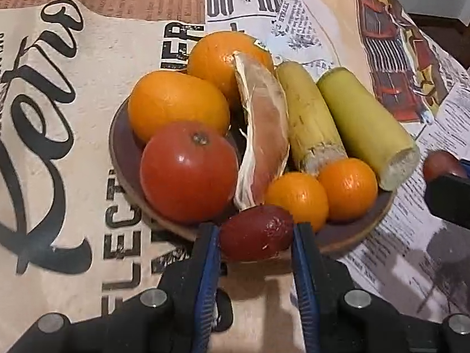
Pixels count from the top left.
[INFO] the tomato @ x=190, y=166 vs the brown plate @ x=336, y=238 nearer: the tomato
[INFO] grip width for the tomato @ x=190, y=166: 0.046 m
